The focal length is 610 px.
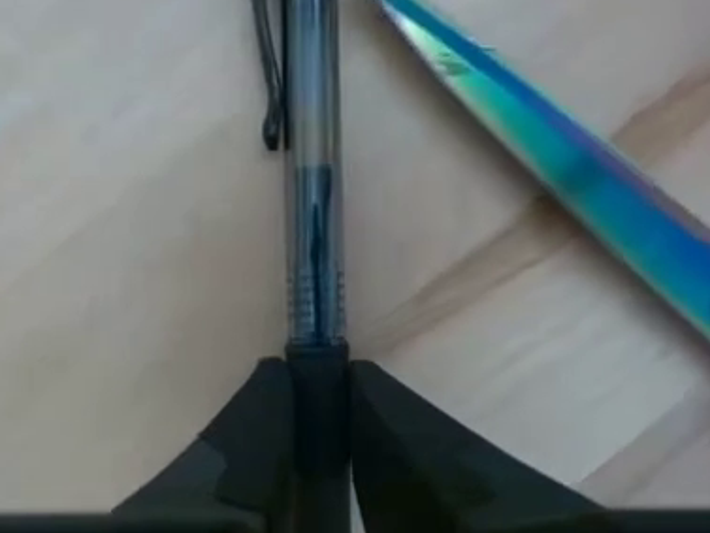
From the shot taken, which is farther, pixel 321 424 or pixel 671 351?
pixel 671 351

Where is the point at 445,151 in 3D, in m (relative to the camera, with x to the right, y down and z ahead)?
(0.016, -0.021, 0.116)

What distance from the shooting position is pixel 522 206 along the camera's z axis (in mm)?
118

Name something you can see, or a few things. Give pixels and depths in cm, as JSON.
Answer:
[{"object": "black pen", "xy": [311, 223], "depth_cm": 10.3}]

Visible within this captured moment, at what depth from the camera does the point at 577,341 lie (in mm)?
120

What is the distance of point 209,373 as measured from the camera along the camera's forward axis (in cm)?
10.8

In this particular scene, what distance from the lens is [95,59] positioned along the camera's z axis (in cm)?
10.5

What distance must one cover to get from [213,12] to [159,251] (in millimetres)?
44

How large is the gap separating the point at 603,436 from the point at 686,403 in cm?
1.7

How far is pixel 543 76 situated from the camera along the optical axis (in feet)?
0.391

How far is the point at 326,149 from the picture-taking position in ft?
0.343

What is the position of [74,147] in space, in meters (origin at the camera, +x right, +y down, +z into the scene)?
(-0.050, -0.021, 0.104)

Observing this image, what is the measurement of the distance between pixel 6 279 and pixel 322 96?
0.065 metres

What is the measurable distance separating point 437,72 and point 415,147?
0.013 metres

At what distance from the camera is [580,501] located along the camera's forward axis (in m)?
0.063

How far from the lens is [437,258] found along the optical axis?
0.115 m
